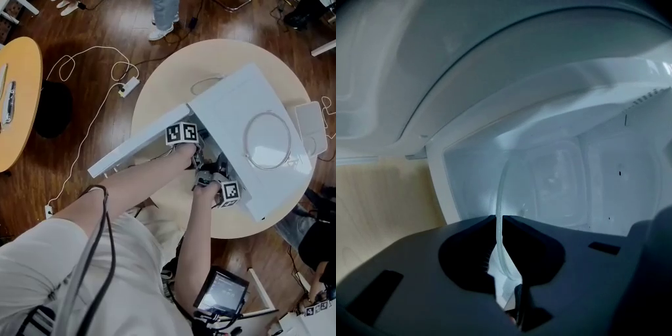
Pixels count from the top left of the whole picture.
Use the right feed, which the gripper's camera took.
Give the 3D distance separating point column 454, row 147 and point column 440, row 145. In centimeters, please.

1.2 centimeters

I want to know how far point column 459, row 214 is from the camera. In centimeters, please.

7.9 centimeters

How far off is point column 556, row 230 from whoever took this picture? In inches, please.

2.5 inches

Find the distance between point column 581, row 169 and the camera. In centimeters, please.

24.1 centimeters

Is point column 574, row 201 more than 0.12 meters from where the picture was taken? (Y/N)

Y

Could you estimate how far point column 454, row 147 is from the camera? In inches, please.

2.7 inches

